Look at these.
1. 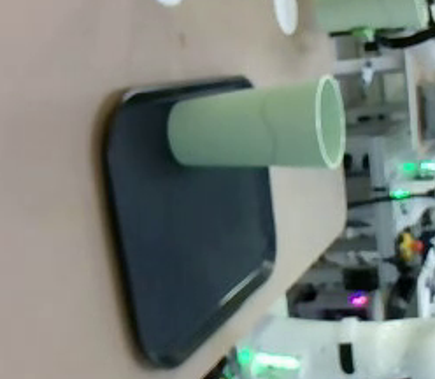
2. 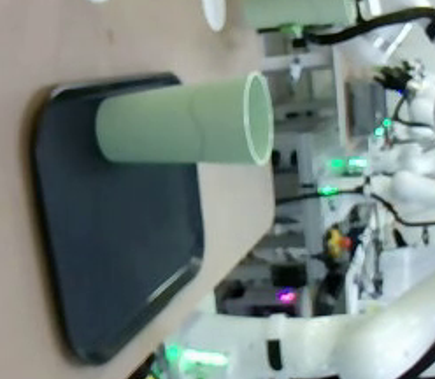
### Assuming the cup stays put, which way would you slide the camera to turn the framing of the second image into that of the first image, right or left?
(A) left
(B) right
(A)

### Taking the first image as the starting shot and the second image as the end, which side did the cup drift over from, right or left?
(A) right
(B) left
(A)

